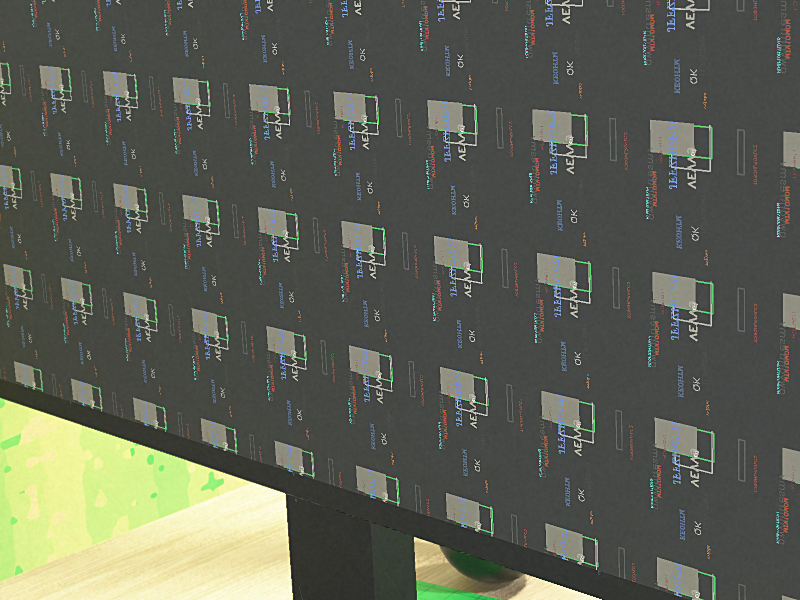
Say which is more distant from the camera: the point at (470,299) or the point at (421,594).
a. the point at (421,594)
b. the point at (470,299)
a

In this picture, how far from the camera is the point at (311,358)?
a. 73.5 centimeters
b. 46.7 centimeters
a

For this image, determine the depth of the point at (349,579).
a. 37.5 centimeters
b. 76.4 centimeters
c. 53.5 centimeters
b

Depth to the point at (535,114), please.
a. 6.8 centimeters
b. 14.2 centimeters
c. 29.6 centimeters
d. 61.7 centimeters
d

Depth estimate for the point at (793,285), please.
a. 55.5 centimeters
b. 34.3 centimeters
c. 21.2 centimeters
a

